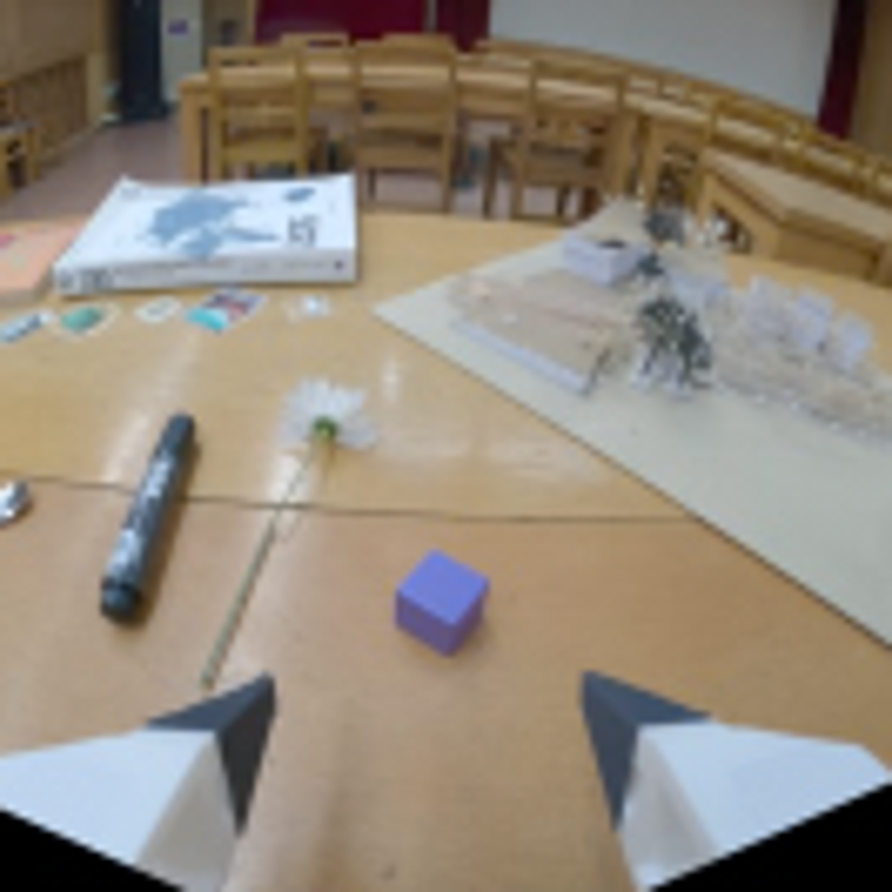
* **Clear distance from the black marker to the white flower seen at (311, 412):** 0.051 metres
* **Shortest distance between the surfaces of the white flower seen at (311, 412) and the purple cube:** 0.105 metres
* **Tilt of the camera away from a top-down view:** 48 deg
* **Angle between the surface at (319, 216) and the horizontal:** 2 deg
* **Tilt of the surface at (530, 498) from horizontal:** 0 deg
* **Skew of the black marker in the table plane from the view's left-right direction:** 87 deg
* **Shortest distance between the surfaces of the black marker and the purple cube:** 0.115 metres
